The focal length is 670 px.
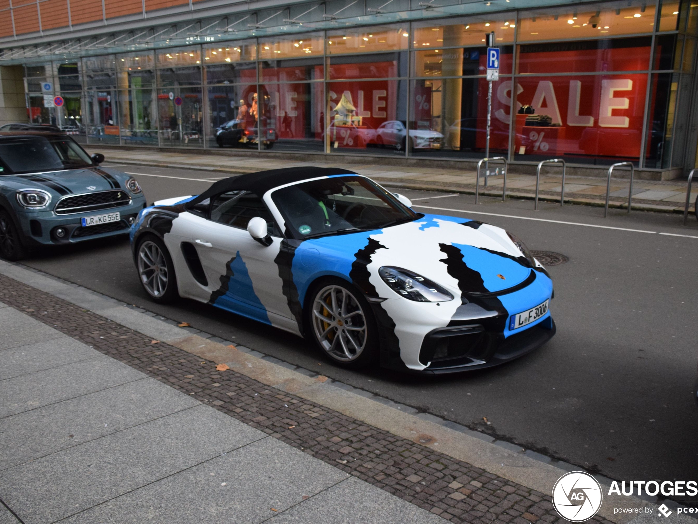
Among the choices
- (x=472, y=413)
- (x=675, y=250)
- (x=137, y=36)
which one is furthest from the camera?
(x=137, y=36)

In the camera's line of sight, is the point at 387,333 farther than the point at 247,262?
No

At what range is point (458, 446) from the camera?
154 inches

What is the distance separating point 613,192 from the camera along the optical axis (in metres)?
15.2

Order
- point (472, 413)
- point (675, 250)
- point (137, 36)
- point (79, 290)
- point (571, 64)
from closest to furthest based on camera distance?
point (472, 413)
point (79, 290)
point (675, 250)
point (571, 64)
point (137, 36)

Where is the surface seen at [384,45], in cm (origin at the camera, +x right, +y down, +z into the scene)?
(121, -743, 2307)

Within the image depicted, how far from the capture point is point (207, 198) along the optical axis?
6.46m

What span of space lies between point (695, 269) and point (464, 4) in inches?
556

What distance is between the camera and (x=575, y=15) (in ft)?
60.8

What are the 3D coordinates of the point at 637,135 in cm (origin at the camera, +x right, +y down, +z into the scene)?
(761, -332, 1778)

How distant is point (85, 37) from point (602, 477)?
36886 mm

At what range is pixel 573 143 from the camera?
62.4 ft

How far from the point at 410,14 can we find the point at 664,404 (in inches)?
762

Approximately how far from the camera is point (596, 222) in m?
11.5

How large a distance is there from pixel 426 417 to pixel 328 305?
122 centimetres

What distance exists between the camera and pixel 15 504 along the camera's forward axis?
10.8 ft

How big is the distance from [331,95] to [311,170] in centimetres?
1948

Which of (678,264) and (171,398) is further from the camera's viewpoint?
(678,264)

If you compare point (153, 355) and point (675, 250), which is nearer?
point (153, 355)

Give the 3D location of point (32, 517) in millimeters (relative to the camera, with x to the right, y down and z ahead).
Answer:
(-1498, 1208, 3177)

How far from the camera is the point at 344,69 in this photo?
24.4 meters

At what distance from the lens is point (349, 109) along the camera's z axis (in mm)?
24563

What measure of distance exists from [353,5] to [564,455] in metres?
21.6
